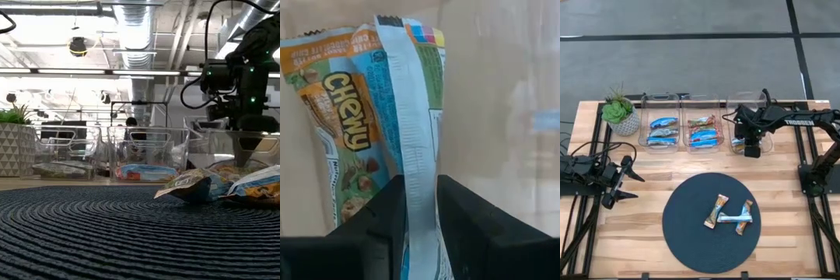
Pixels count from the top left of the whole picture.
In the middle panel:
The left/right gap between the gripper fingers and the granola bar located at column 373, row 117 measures 0.02 meters left.
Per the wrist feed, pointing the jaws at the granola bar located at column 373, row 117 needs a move up.
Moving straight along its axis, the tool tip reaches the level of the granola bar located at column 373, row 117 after 0.01 meters.
